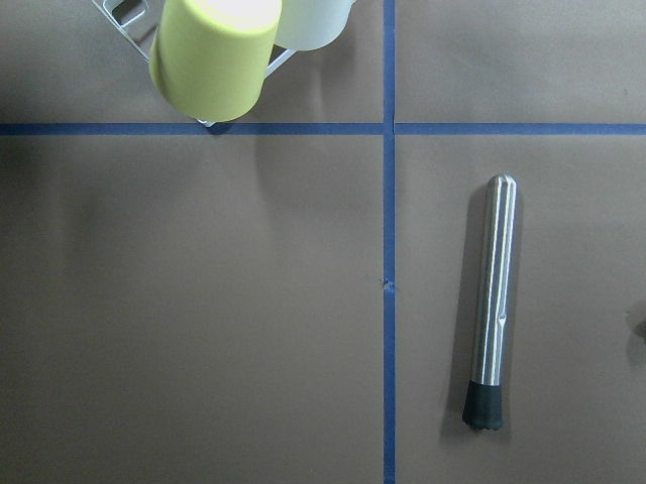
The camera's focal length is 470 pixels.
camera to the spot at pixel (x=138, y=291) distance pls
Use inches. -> Estimated at 15.5 inches.
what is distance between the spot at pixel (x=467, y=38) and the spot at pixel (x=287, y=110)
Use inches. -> About 6.5 inches.
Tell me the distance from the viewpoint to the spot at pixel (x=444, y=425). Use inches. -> 15.8 inches or so.
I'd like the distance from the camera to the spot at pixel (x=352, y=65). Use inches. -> I'd say 15.6 inches.
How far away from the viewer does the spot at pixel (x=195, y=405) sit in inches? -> 15.6 inches from the camera.
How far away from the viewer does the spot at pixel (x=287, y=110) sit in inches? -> 15.6 inches, roughly.
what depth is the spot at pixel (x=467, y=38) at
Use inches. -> Approximately 15.7 inches.
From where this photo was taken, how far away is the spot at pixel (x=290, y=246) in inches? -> 15.6 inches or so.
